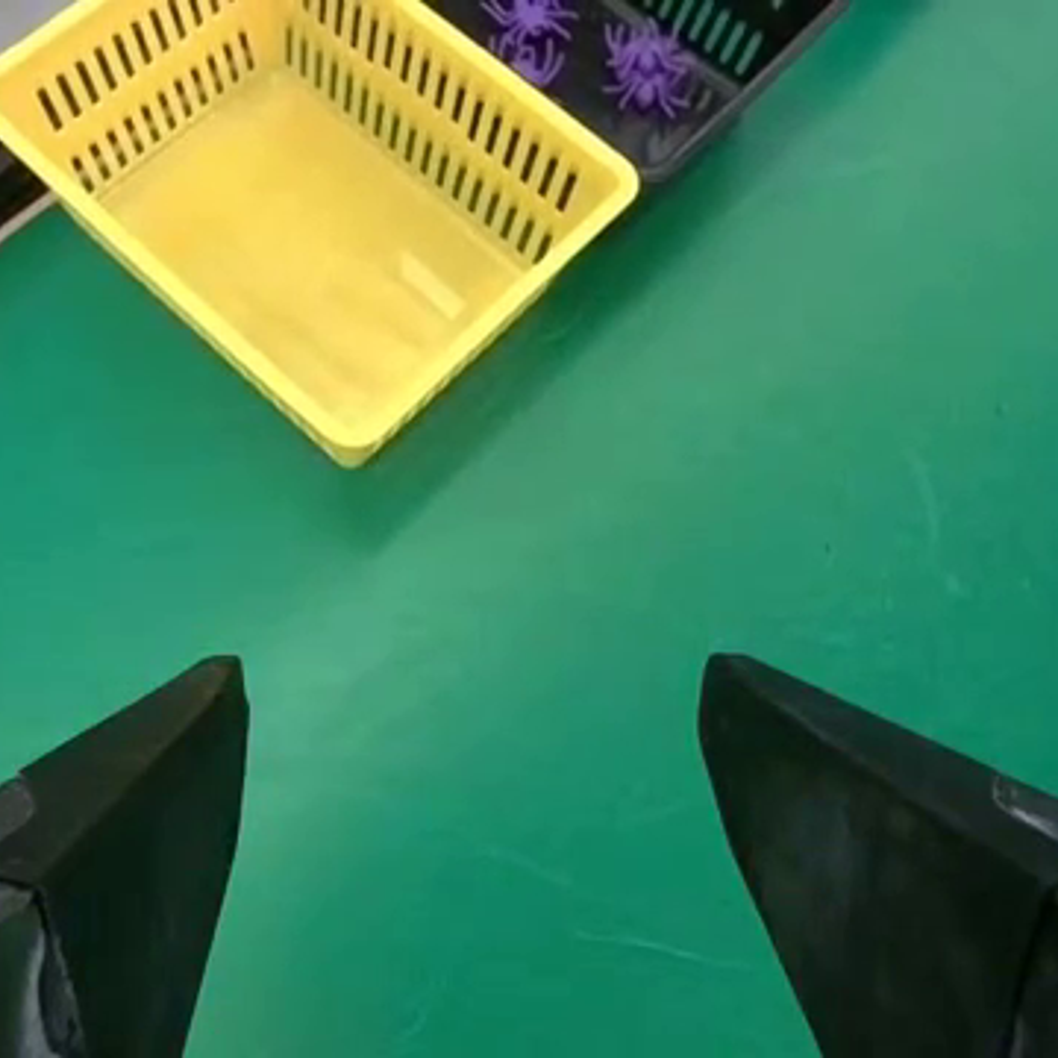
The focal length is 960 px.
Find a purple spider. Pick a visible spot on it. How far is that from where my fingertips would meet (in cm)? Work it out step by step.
Where the fingertips would meet: at (476, 707), depth ≈ 11.0 cm
Purple spider: at (650, 63), depth ≈ 32.6 cm
Ahead = object depth - fingertip depth = 32.6 - 11.0 = 21.6 cm
Right of the fingertips ≈ 8.0 cm
Down from the fingertips ≈ -18.3 cm
Total distance = √(ahead² + right² + down²) = √(21.6² + 8.0² + (-18.3)²) = 29.4 cm
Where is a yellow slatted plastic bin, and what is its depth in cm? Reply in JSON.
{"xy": [315, 166], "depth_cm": 30.7}
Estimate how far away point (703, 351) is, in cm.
30.0
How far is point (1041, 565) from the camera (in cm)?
28.0
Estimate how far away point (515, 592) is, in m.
0.27
